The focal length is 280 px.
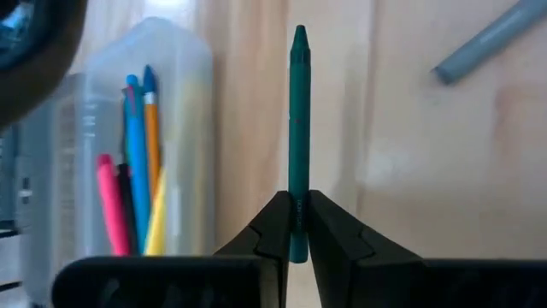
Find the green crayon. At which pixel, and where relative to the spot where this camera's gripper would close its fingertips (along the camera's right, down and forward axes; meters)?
(297,136), offset (-0.002, -0.026, -0.014)

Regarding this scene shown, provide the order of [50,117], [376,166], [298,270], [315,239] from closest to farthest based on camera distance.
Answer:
[315,239]
[376,166]
[298,270]
[50,117]

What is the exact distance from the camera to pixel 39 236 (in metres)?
0.32

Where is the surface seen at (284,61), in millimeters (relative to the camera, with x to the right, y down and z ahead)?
(5, -49, 142)

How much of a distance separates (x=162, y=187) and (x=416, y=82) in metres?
0.14

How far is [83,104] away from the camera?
0.21 metres

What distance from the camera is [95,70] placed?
21.9 centimetres

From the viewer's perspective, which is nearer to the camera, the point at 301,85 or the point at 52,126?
the point at 301,85

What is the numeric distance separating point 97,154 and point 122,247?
0.08 meters

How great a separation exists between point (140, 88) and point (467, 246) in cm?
21.5

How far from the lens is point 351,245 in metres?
0.06

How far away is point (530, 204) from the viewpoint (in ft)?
0.28

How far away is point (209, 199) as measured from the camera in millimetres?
169

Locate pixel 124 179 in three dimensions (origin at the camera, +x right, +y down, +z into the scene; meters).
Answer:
(-0.112, 0.017, 0.204)

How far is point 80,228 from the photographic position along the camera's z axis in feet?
0.75

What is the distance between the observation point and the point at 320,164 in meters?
0.13

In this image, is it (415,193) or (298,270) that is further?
(298,270)

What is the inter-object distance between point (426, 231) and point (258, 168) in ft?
0.28
